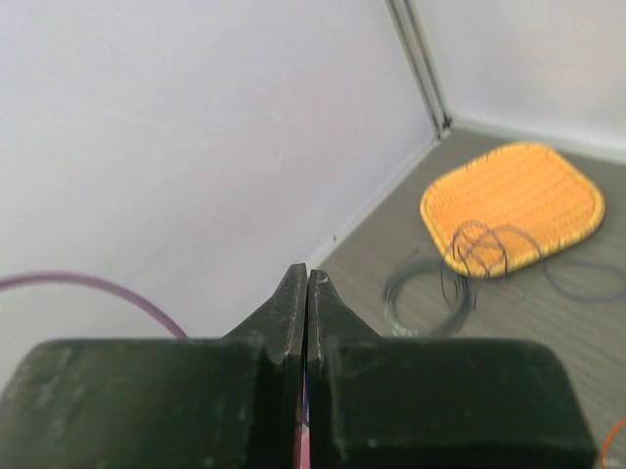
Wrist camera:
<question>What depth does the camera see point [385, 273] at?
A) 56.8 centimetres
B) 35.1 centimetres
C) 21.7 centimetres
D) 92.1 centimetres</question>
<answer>A) 56.8 centimetres</answer>
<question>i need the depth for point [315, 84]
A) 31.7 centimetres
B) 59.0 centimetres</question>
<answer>B) 59.0 centimetres</answer>
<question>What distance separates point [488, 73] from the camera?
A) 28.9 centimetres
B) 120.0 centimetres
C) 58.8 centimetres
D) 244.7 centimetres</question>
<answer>C) 58.8 centimetres</answer>
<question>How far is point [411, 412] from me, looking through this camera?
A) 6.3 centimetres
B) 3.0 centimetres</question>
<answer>B) 3.0 centimetres</answer>
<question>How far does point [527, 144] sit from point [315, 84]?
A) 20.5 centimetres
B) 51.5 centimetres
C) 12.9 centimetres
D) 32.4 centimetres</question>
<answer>D) 32.4 centimetres</answer>
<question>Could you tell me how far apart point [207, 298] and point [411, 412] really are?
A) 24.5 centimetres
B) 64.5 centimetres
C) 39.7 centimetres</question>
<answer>B) 64.5 centimetres</answer>
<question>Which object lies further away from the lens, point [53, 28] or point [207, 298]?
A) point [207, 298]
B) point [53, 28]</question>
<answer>A) point [207, 298]</answer>
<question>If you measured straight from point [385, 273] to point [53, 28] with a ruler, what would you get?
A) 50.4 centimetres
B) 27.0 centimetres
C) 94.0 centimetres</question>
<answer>A) 50.4 centimetres</answer>
